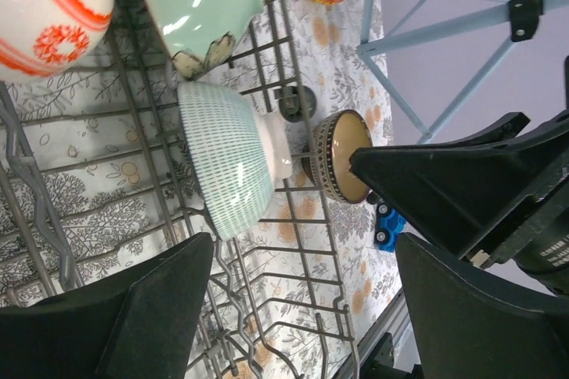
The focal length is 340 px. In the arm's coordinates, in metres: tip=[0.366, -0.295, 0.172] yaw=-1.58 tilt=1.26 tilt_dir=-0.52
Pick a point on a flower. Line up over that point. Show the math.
Flower: pixel (322, 35)
Where the gripper would land: (119, 232)
Error right in the picture ≈ 0.253 m
Error up in the picture ≈ 0.268 m
Picture right, in the arm's axes = (cos(yaw), sin(yaw)) = (cos(-1.58), sin(-1.58)) = (-0.009, -1.000)
Picture up, in the arm's axes = (-sin(yaw), cos(yaw)) = (1.000, -0.009)
Move = error right * picture right + error up * picture up = 0.253 * (-0.009, -1.000) + 0.268 * (1.000, -0.009) = (0.266, -0.255) m
Goal = tip + move = (0.366, -0.295) + (0.266, -0.255) = (0.632, -0.550) m
Distance to move = sqrt(0.266^2 + (-0.255)^2) = 0.368 m
Already lined up (within 0.02 m)? 0.368 >= 0.02, so no
